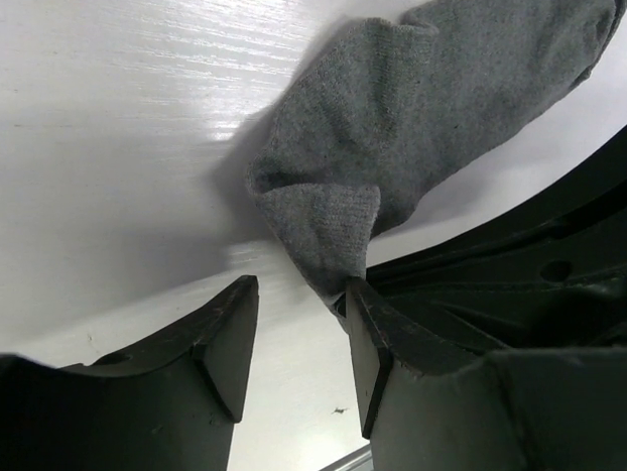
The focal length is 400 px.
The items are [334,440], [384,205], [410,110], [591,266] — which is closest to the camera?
[591,266]

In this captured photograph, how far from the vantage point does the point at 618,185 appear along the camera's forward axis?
11.6 centimetres

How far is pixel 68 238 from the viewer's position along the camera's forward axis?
11.8 cm

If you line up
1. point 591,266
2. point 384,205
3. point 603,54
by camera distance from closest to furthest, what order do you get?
point 591,266
point 384,205
point 603,54

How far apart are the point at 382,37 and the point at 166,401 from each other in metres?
0.124

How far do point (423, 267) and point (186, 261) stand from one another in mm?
89

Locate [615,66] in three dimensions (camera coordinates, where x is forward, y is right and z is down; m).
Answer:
(0.238, 0.184, -0.103)

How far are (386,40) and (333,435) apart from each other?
263 millimetres

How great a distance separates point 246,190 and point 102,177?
0.047m

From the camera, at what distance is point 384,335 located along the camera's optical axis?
0.316 ft

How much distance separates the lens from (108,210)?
12.1 centimetres

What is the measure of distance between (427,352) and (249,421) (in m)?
0.171

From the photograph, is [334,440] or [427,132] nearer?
[427,132]

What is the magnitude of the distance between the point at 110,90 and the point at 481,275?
0.127m

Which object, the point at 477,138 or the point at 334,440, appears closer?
the point at 477,138

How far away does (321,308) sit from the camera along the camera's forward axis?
20.3 cm

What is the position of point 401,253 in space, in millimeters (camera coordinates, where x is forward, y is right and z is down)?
(217, 49, 10)

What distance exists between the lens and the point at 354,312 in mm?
131

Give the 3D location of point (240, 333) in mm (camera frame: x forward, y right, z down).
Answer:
(135, -25, 34)

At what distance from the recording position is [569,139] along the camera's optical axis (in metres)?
0.254

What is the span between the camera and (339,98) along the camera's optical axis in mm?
136

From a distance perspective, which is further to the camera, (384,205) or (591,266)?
(384,205)

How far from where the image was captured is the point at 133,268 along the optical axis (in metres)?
0.135
